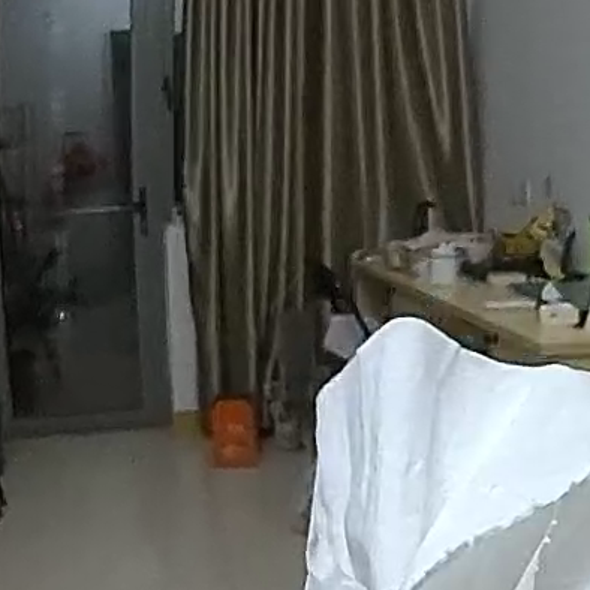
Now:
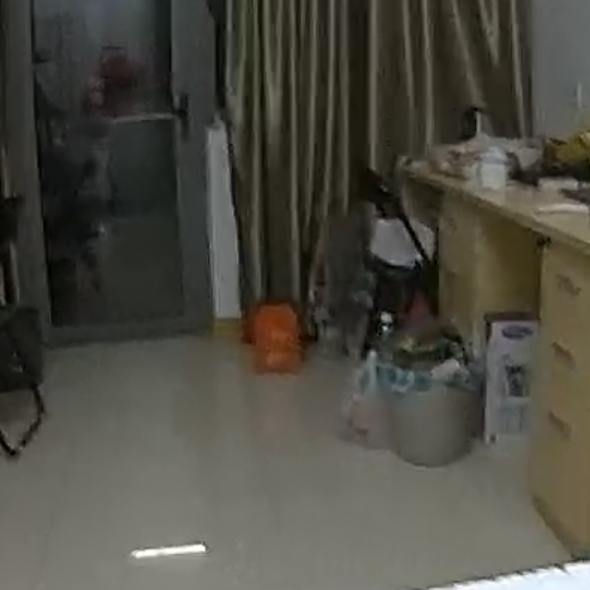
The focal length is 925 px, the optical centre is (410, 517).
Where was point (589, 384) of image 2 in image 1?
hidden
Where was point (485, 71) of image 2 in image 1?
[437, 165]
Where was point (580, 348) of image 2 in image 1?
hidden
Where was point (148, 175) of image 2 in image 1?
[108, 268]
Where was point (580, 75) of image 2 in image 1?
[528, 169]
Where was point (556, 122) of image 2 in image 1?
[505, 215]
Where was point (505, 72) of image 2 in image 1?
[456, 166]
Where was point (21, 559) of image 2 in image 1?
out of view
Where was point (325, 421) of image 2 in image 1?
[281, 515]
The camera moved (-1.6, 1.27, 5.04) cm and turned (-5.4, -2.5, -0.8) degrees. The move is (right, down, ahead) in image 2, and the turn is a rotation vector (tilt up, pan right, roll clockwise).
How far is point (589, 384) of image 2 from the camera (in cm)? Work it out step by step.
Match in image 1: hidden, so can't triangulate
Depth by eye ≈ 188.5 cm
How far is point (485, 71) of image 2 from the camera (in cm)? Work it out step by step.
Match in image 1: (437, 165)
Lens distortion: too large to triangulate
Depth by eye ≈ 342.8 cm
